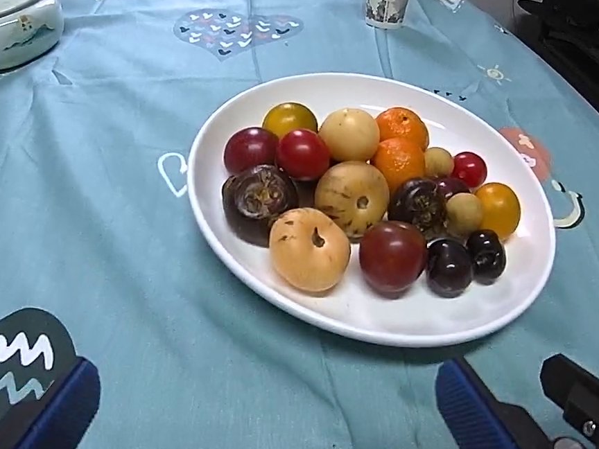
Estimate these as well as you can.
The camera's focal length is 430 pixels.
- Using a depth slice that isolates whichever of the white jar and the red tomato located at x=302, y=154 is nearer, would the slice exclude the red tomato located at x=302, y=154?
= no
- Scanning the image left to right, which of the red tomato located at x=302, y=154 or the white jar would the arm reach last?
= the red tomato
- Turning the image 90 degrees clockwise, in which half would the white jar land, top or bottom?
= top
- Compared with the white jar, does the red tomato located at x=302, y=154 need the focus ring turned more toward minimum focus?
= yes
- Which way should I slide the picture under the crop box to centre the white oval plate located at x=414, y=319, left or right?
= left
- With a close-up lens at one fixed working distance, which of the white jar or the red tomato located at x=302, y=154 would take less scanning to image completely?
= the red tomato
